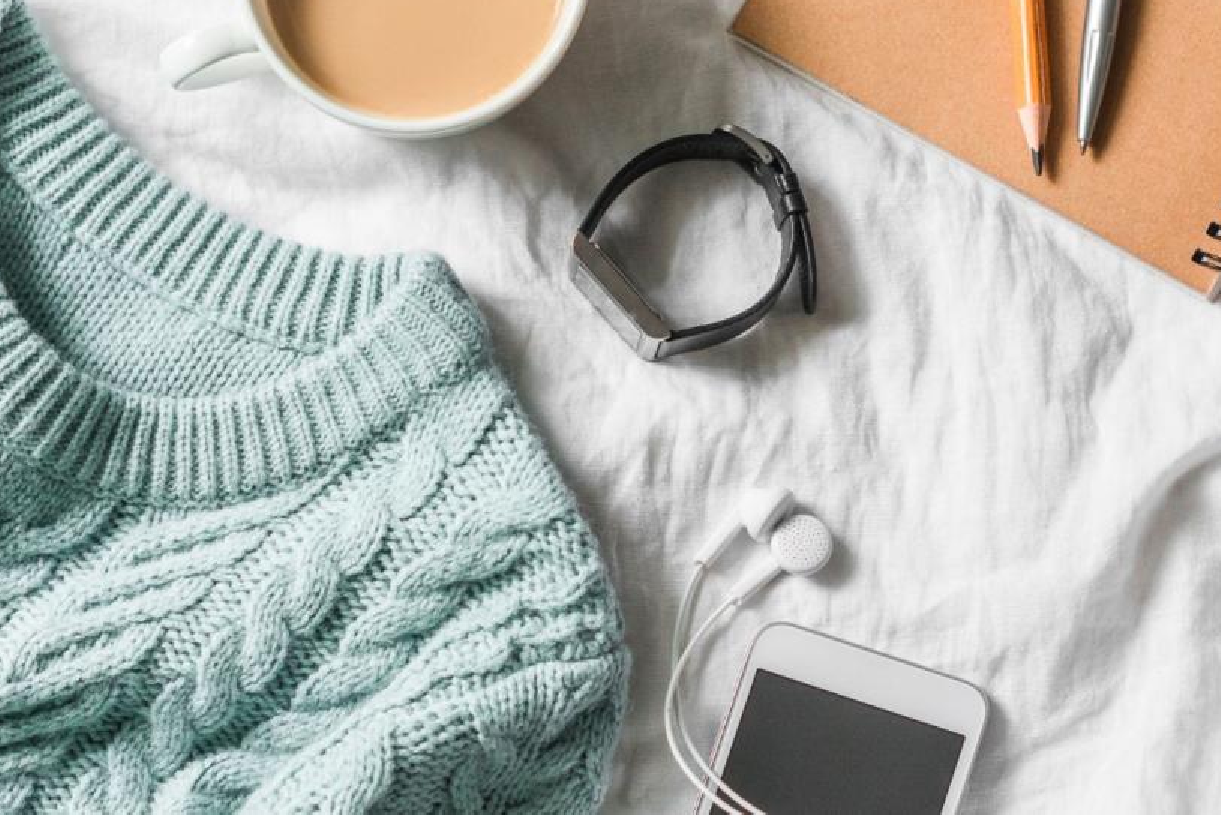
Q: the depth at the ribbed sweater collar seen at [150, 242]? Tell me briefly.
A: It's 54.4 centimeters away.
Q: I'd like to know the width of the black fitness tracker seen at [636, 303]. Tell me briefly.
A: 6.6 centimeters
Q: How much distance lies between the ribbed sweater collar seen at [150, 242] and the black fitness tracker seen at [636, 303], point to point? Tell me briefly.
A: Approximately 13.3 centimeters.
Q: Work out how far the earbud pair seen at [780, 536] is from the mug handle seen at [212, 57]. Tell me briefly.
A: Close to 20.1 centimeters.
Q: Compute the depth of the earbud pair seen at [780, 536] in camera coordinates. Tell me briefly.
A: Looks like 55.7 centimeters.
